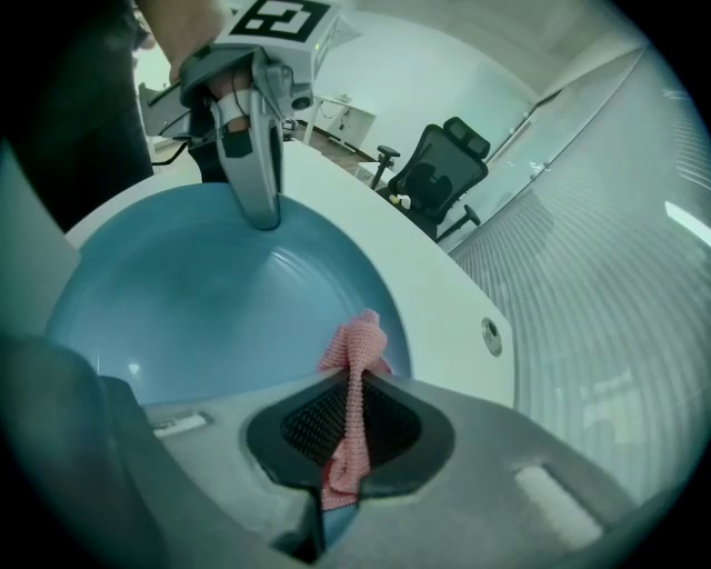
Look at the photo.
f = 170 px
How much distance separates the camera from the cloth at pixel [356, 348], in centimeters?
roughly 10.9cm
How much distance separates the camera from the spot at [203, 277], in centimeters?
roughly 10.4cm
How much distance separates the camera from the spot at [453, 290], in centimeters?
roughly 22.9cm
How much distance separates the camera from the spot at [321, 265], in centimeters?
roughly 13.9cm
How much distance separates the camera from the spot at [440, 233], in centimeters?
roughly 109.8cm
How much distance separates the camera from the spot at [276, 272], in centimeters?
roughly 12.9cm
